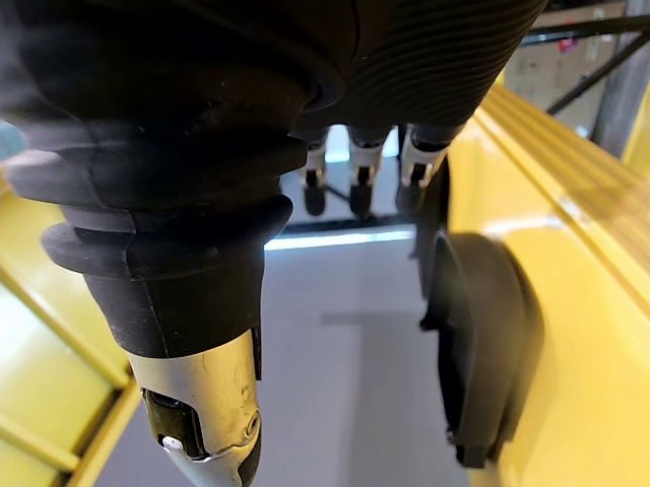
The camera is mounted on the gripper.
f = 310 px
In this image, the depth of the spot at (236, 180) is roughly 54 mm.
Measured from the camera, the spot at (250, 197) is 61 mm away.
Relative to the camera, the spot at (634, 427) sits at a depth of 137 mm.
